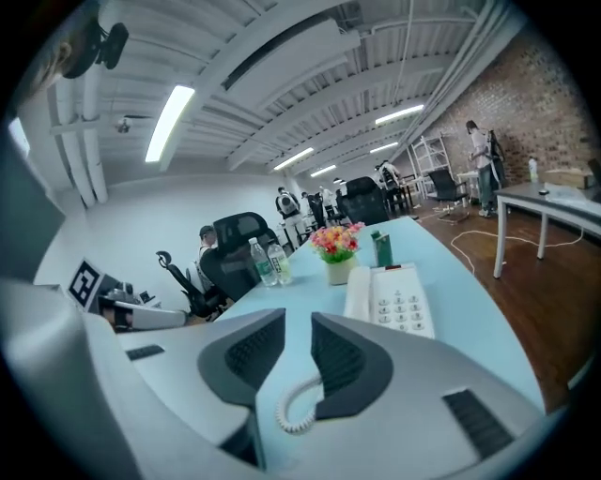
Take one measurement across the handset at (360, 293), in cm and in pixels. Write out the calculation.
Actual span: about 5.2 cm
Edges: (346, 293), (370, 294)
Span in the image = sqrt((370 - 346)^2 + (294 - 293)^2) = 24 px
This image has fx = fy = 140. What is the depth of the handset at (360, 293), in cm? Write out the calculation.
Distance from the camera = focal length * actual span / span in the image = 140 * 5.2 / 24 = 30.3 cm
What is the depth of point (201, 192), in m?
2.592
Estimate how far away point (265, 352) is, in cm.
7.9
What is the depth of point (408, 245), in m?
0.508
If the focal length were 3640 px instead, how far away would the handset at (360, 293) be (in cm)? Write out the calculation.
Distance from the camera = focal length * actual span / span in the image = 3640 * 5.2 / 24 = 788.7 cm
